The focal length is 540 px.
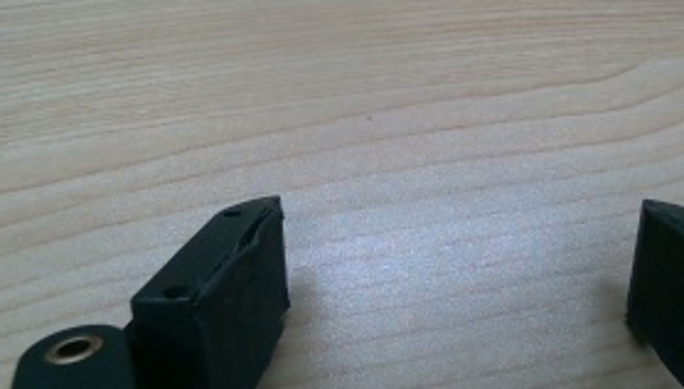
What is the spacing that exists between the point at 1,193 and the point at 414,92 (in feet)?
0.322

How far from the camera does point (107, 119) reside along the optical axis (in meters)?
0.139

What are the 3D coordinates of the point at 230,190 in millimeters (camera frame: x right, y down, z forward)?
(-25, -1, 125)

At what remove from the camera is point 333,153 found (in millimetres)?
127

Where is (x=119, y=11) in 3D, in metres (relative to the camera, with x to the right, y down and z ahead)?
(-0.061, -0.051, 0.158)

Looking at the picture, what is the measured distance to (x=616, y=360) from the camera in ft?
0.316

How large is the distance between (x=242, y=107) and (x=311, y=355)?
65 mm

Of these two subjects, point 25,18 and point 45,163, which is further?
point 25,18

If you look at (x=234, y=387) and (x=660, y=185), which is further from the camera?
(x=660, y=185)

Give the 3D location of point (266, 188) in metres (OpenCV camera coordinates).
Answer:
(-0.016, -0.001, 0.124)

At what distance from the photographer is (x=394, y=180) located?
122 millimetres

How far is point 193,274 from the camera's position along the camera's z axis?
0.072 m

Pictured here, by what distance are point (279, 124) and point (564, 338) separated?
8.1 cm

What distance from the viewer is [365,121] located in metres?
0.131

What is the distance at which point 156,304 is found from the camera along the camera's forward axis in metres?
0.066

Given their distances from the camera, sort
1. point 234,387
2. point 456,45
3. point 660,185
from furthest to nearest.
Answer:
point 456,45 > point 660,185 > point 234,387

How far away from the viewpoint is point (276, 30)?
14.9 cm

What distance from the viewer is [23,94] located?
0.145m

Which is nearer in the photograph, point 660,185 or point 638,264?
point 638,264

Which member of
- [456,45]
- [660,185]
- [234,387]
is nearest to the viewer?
[234,387]

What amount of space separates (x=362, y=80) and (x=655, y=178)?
0.245 feet

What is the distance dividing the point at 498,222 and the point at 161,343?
0.073 metres

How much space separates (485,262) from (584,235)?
0.023 meters
